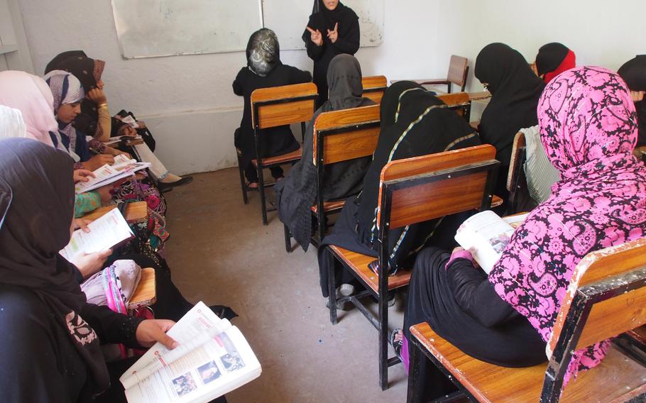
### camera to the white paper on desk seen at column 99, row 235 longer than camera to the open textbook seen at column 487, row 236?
yes

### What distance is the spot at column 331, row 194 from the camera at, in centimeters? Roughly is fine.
The spot at column 331, row 194 sits about 271 cm away.

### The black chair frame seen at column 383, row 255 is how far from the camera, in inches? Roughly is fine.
Depth: 73 in.

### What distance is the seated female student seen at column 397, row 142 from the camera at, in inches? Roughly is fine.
81 in.

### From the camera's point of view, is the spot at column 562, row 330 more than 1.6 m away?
no

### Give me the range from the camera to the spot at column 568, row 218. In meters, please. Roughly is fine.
Its depth is about 1.32 m.

